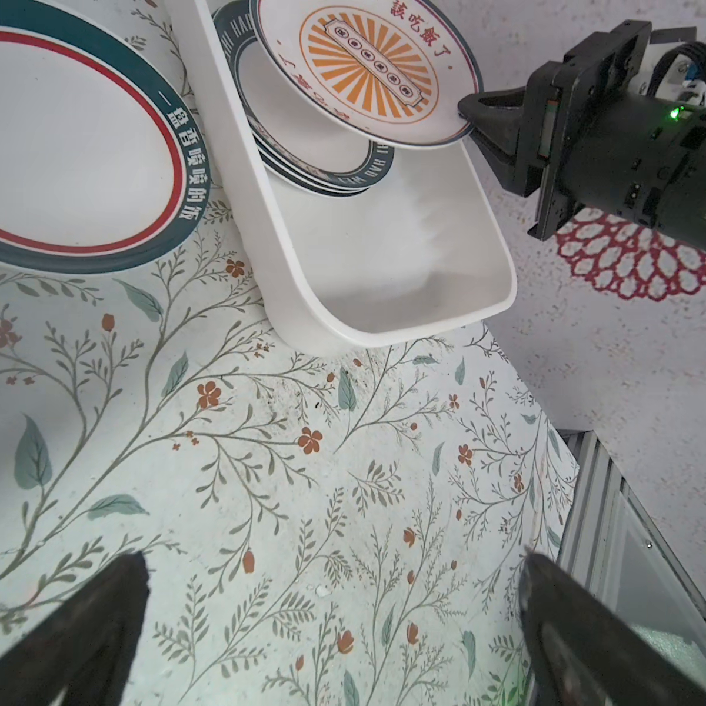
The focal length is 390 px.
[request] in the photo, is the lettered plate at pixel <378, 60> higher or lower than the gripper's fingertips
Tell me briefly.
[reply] In the photo, the lettered plate at pixel <378, 60> appears higher than the gripper's fingertips.
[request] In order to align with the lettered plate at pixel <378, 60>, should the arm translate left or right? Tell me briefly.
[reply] Right!
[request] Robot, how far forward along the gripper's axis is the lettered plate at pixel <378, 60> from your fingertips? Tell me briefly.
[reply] About 298 mm along the axis.
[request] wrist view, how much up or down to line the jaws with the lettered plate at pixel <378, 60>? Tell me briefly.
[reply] Looks like 137 mm up.
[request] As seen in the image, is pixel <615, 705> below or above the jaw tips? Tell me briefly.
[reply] Pixel <615, 705> appears below the jaw tips in the image.
